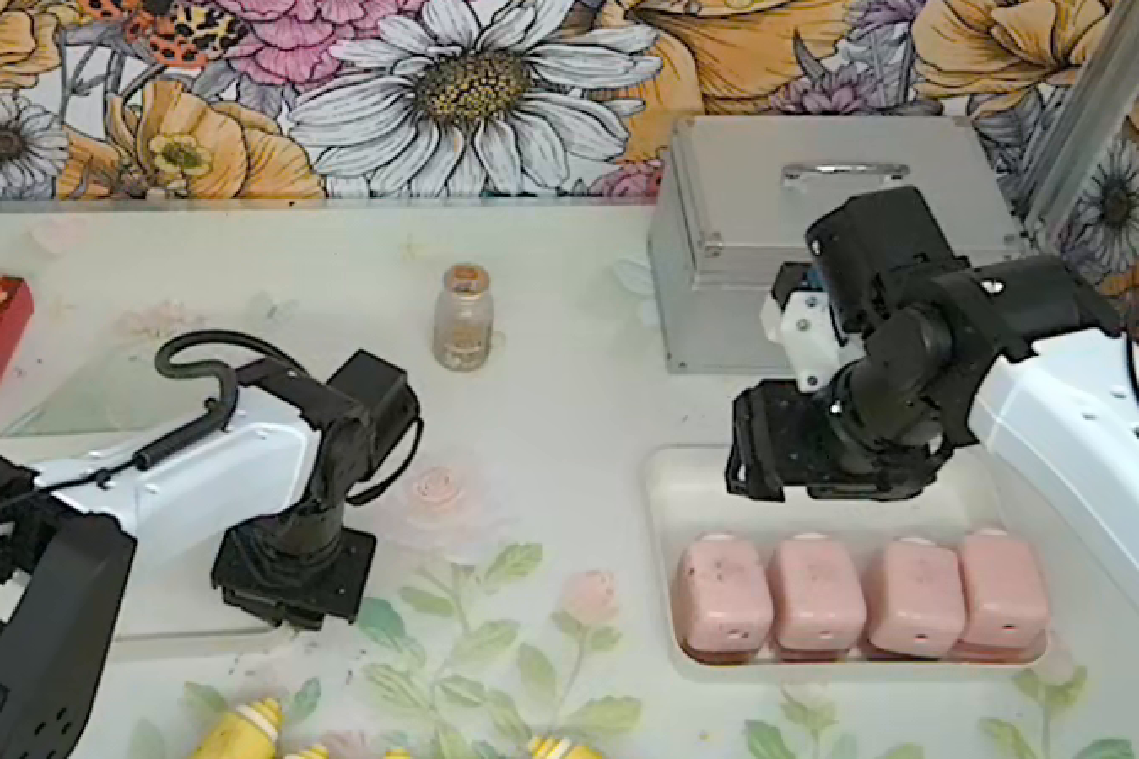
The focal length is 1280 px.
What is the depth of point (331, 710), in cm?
92.7
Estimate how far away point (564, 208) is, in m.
1.294
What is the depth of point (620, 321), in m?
1.169
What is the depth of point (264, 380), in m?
0.724
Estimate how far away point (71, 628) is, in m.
0.517
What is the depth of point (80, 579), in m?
0.520
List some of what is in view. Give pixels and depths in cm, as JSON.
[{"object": "small clear glass bottle", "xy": [464, 299], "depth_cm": 105.5}]
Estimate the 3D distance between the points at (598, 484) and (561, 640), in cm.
14.4
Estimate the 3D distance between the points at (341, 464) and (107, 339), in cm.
47.6
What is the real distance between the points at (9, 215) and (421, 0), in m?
0.474
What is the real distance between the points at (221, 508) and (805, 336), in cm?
38.0
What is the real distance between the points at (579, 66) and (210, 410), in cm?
63.0
